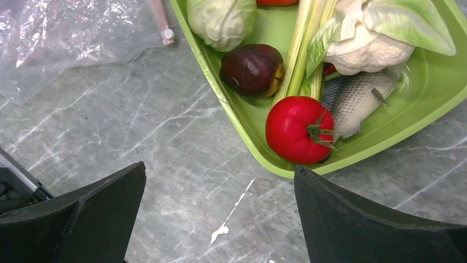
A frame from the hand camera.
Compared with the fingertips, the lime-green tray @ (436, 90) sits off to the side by 10.5 in to the right.
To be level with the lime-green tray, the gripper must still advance 6.6 in.
